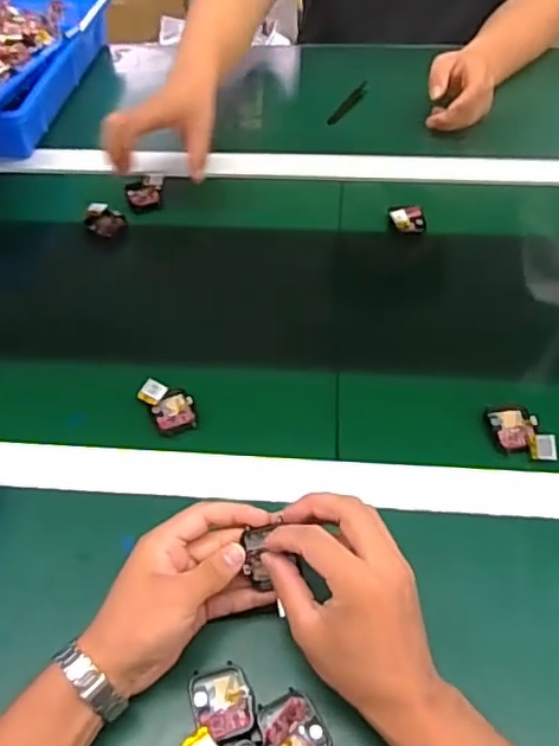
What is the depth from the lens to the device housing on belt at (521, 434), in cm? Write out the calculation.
Opposite edges: (486, 422), (556, 439)
True span across the line of sight ≈ 6.0 cm
Apparent span = sqrt((556 - 486)^2 + (439 - 422)^2) = 72 px
Focal length ≈ 680 px
Distance = focal length * true span / apparent span = 680 * 6.0 / 72 = 56.7 cm
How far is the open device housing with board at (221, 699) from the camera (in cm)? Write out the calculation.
Opposite edges: (213, 670), (237, 740)
True span across the line of sight ≈ 4.8 cm
Apparent span = sqrt((237 - 213)^2 + (740 - 670)^2) = 74 px
Distance = focal length * true span / apparent span = 680 * 4.8 / 74 = 44.1 cm
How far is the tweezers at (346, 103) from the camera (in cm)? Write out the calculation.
Opposite edges: (367, 83), (329, 126)
True span across the line of sight ≈ 7.6 cm
Apparent span = sqrt((367 - 329)^2 + (126 - 83)^2) = 57 px
Distance = focal length * true span / apparent span = 680 * 7.6 / 57 = 90.7 cm
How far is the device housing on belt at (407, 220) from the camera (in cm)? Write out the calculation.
Opposite edges: (388, 220), (425, 220)
True span across the line of sight ≈ 4.1 cm
Apparent span = 425 - 388 = 37 px
Distance = focal length * true span / apparent span = 680 * 4.1 / 37 = 75.4 cm
